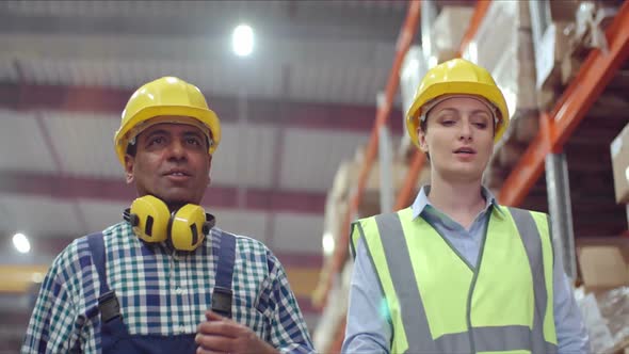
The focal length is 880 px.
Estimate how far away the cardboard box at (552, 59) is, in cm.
416.8
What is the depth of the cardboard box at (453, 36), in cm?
574.6
